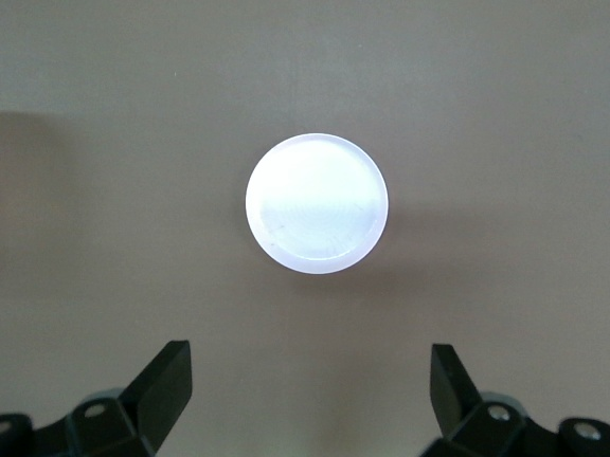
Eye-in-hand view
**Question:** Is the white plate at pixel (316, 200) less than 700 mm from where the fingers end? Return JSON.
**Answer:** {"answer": true}

